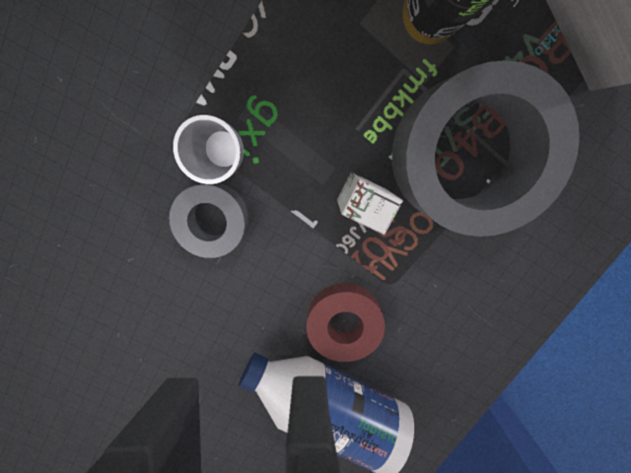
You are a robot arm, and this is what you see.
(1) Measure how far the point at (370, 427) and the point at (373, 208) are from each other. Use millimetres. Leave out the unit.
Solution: 183
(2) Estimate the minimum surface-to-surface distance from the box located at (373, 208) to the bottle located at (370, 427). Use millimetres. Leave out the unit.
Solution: 134
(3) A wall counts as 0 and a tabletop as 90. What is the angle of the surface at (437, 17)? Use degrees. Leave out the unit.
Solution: 0
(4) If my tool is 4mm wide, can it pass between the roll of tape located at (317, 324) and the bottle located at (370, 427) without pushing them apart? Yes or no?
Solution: yes
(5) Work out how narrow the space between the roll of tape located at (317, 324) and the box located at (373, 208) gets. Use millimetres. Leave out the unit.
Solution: 64
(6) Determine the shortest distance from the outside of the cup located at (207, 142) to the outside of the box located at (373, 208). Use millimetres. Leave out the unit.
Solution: 78
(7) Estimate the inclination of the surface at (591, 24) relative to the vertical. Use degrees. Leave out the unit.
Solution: 0
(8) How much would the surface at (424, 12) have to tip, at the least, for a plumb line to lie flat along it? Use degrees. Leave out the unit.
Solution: 0
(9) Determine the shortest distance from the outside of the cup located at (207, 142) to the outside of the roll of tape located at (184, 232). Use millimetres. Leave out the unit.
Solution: 8
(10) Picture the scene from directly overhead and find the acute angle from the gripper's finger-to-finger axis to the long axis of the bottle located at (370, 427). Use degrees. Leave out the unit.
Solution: 29
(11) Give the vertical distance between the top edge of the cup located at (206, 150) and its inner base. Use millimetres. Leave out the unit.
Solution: 41
